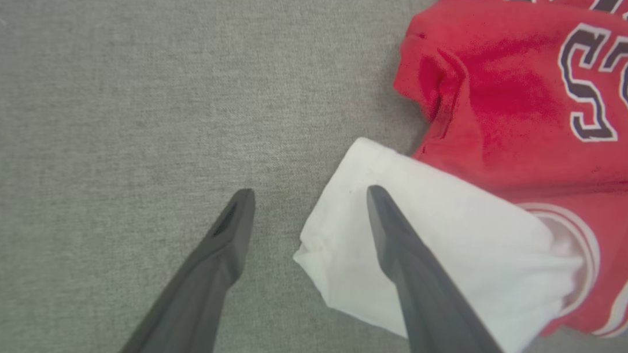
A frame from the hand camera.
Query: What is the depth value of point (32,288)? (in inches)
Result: Its depth is about 5.0 inches.
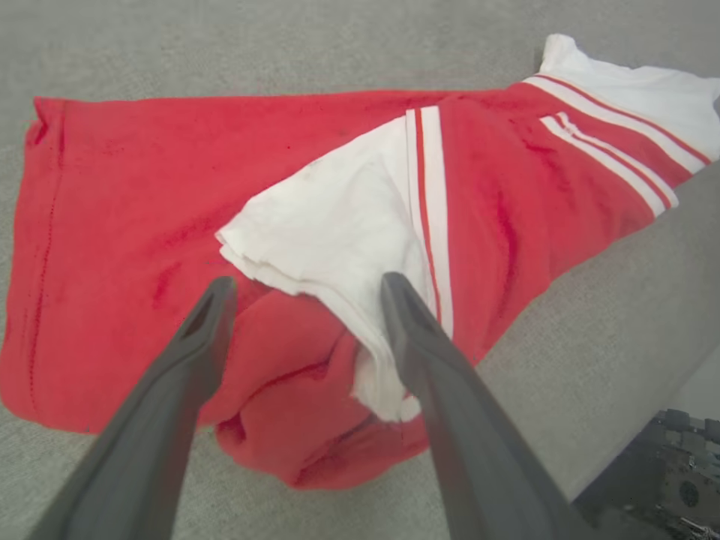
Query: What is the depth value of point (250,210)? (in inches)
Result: Its depth is about 7.0 inches.
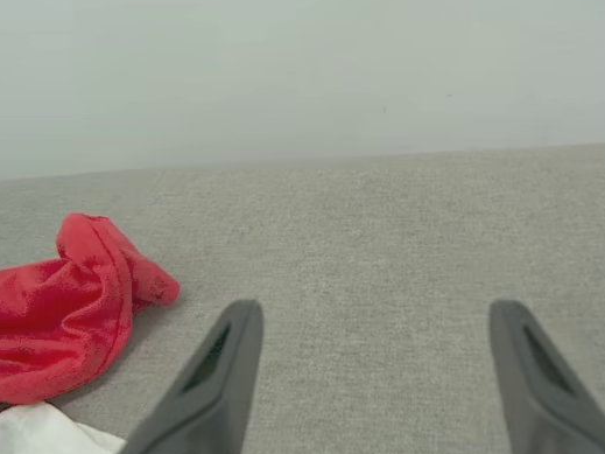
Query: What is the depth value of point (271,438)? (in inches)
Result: Its depth is about 9.0 inches.
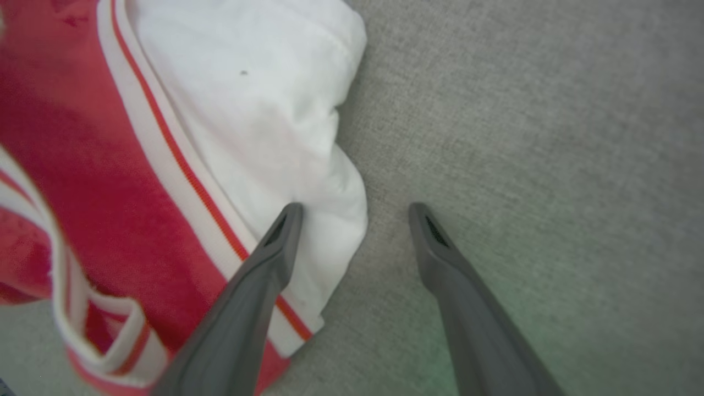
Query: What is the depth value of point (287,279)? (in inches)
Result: Its depth is about 3.3 inches.
